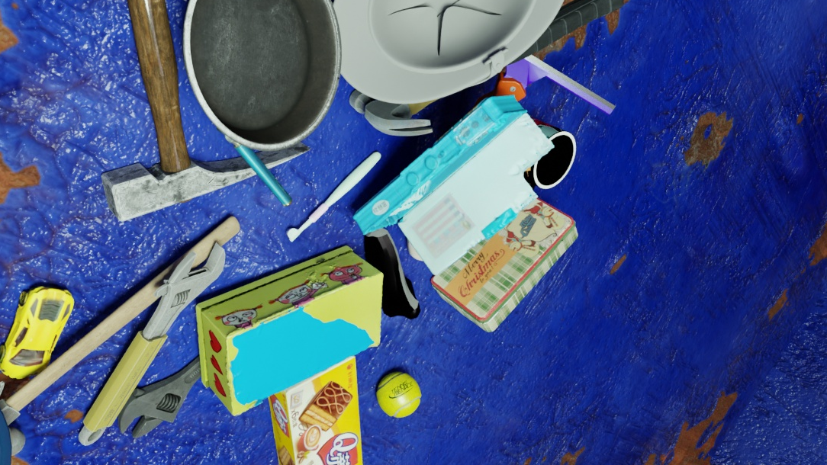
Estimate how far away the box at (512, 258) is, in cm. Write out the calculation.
Edge pixels: (552, 206), (458, 311)
Actual size: about 20.6 cm
Size in the image = sqrt((552 - 458)^2 + (311 - 206)^2) = 141 px
Focal length: about 700 px
Distance = focal length * actual size / size in the image = 700 * 20.6 / 141 = 102.3 cm
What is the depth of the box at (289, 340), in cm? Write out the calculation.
Edge pixels: (200, 366), (382, 293)
Actual size: about 23.5 cm
Size in the image = sqrt((382 - 200)^2 + (366 - 293)^2) = 196 px
Distance = focal length * actual size / size in the image = 700 * 23.5 / 196 = 83.9 cm
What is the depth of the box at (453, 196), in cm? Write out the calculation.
Edge pixels: (363, 233), (516, 100)
Actual size: about 23.8 cm
Size in the image = sqrt((516 - 363)^2 + (233 - 100)^2) = 203 px
Distance = focal length * actual size / size in the image = 700 * 23.8 / 203 = 82.1 cm
